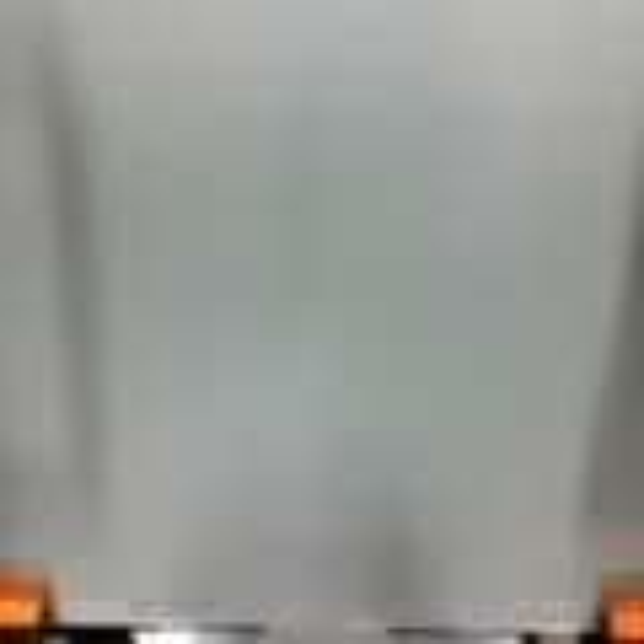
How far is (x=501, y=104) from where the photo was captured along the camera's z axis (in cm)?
30.3

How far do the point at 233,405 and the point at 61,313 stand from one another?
0.259 feet

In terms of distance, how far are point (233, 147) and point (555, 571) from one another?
0.24m

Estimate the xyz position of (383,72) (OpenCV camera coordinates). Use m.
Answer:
(0.013, -0.100, 0.298)

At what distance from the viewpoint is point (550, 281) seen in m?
0.33

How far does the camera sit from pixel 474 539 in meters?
0.38

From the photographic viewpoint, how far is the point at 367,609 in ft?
1.28

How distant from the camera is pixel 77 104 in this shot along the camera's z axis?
30.1 centimetres

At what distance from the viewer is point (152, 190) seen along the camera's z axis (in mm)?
313

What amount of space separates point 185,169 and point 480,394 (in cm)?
15.2

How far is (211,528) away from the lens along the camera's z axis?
37.3 centimetres

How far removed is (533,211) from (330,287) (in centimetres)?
8.5

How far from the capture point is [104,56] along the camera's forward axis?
294mm

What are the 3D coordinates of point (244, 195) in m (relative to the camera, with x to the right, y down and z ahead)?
(-0.040, -0.059, 0.315)

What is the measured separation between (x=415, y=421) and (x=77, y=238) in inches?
6.21

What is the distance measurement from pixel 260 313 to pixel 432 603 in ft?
0.55

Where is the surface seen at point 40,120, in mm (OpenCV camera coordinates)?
(-113, -83, 302)

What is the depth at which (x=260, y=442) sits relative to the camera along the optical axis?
0.36 meters
